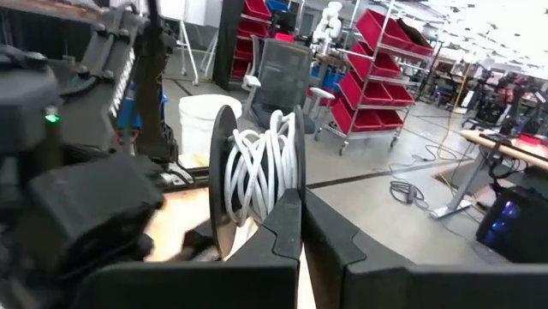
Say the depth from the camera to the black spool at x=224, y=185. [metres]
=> 0.11m
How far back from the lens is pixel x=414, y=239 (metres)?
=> 2.09m
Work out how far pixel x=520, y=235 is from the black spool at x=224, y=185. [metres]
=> 2.74m
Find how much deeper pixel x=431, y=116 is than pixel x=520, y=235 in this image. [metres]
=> 3.33m
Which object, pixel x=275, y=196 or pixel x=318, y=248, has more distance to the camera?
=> pixel x=275, y=196
